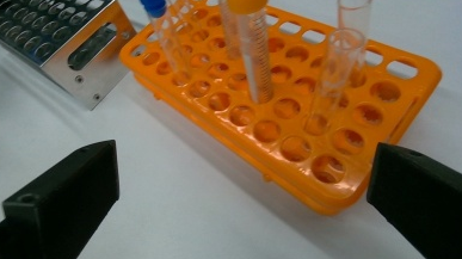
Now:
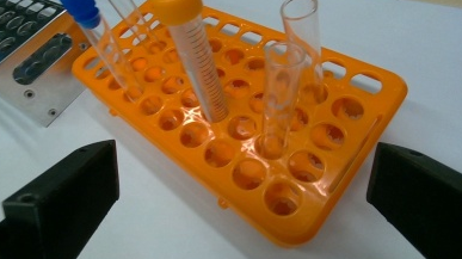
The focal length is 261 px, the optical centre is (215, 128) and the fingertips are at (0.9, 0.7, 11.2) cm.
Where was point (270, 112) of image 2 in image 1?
[324, 91]
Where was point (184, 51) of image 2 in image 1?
[247, 37]
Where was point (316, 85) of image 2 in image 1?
[358, 70]
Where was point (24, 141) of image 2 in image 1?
[71, 123]
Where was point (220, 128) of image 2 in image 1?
[266, 109]
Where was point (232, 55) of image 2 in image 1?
[272, 43]
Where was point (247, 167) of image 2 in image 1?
[289, 144]
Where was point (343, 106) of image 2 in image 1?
[377, 91]
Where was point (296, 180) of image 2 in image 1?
[340, 154]
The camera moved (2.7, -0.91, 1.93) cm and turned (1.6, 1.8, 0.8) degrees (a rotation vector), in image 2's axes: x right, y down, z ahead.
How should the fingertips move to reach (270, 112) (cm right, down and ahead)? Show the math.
In image 1: (324, 91)
Lens distortion: small
Corrected for the turn = (324, 91) rotated by (-1.6, -1.8, -0.8) degrees = (314, 97)
Shift in x = 314 - 270 = 44 px
Pixels from centre = 314 - 215 = 99 px
Depth = (focal length × move right - pixels from centre × move ahead) / shift = (261 × 2.7 - 99 × 1.93) / 44 = (704.7 - 191.07) / 44 = 513.63 / 44 = 11.7 cm
Right of the camera = (x - centre x) × depth / focal length = (270 - 215) × 11.7 / 261 = 2.5 cm
Down from the camera = (y - centre y) × depth / focal length = (112 - 128) × 11.7 / 261 = -0.7 cm
From the fingertips = (right, down, depth) - fingertips = (2.5, -0.7, 11.7) - (0.9, 0.7, 11.2) = (1.6, -1.4, 0.5) cm
If I closed now, would that point be between the fingertips? maybe
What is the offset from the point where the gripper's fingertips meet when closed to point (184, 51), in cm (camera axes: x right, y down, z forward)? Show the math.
In image 1: (247, 37)
Lens distortion: small
Corrected for the turn = (247, 37) rotated by (-1.6, -1.8, -0.8) degrees = (237, 45)
Shift in x = 237 - 184 = 53 px
Pixels from centre = 237 - 215 = 22 px
Depth = (focal length × move right - pixels from centre × move ahead) / shift = (261 × 2.7 - 22 × 1.93) / 53 = (704.7 - 42.46) / 53 = 662.24 / 53 = 12.5 cm
Right of the camera = (x - centre x) × depth / focal length = (184 - 215) × 12.5 / 261 = -1.5 cm
Down from the camera = (y - centre y) × depth / focal length = (51 - 128) × 12.5 / 261 = -3.7 cm
From the fingertips = (right, down, depth) - fingertips = (-1.5, -3.7, 12.5) - (0.9, 0.7, 11.2) = (-2.4, -4.4, 1.3) cm
If I closed now, would that point be between the fingertips? no
